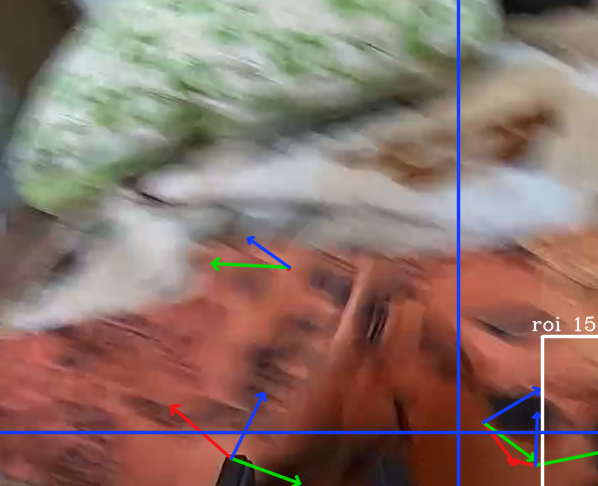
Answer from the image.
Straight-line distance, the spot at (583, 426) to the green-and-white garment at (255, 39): 32 centimeters.
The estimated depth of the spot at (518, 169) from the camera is 25 centimeters.
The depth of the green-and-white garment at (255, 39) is 36 centimeters.
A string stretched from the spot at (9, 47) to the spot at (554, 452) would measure 114 centimeters.
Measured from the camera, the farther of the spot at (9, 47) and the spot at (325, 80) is the spot at (9, 47).
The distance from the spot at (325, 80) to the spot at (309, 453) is 26 centimeters.
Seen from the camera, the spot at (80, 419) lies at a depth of 26 centimeters.
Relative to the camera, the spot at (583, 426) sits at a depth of 14 centimeters.
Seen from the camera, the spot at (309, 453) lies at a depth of 17 centimeters.
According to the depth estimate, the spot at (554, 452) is 14 centimeters from the camera.
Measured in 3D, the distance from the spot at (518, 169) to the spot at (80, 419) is 27 centimeters.
